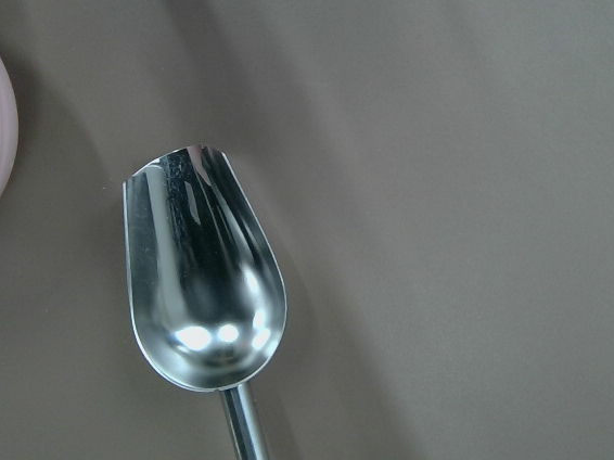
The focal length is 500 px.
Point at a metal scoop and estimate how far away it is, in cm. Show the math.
Pixel: (202, 276)
Edges: (131, 314), (286, 296)
Apparent size = sqrt((286 - 131)^2 + (314 - 296)^2) = 156 px
Actual size: about 9.6 cm
Distance = focal length * actual size / apparent size = 500 * 9.6 / 156 = 30.8 cm
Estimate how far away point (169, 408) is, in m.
0.349
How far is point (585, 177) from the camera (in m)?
0.292
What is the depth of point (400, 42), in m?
0.299
